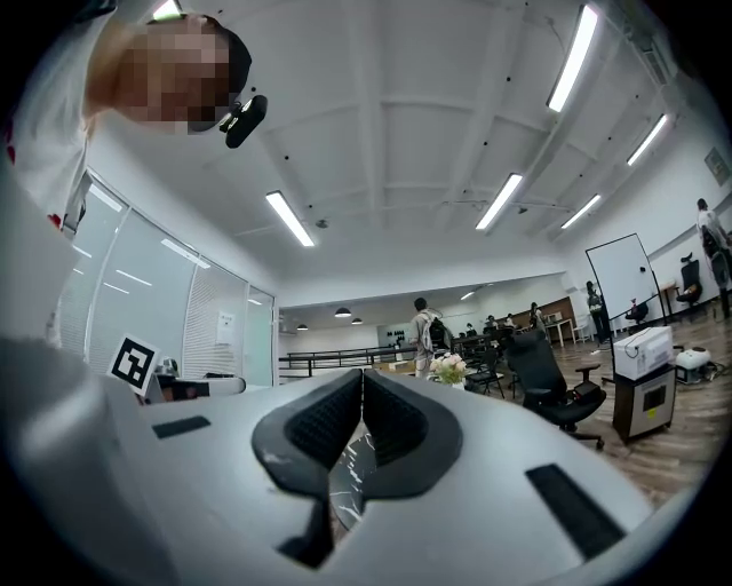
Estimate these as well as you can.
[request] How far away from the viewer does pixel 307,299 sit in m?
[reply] 3.80
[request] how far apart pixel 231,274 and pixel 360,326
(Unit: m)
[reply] 3.19
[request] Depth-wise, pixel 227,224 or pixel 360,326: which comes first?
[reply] pixel 227,224
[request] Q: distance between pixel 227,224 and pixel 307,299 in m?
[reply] 2.22
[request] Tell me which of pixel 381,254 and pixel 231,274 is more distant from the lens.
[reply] pixel 381,254
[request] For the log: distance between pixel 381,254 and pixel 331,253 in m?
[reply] 1.20
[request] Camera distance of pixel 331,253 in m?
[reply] 4.04
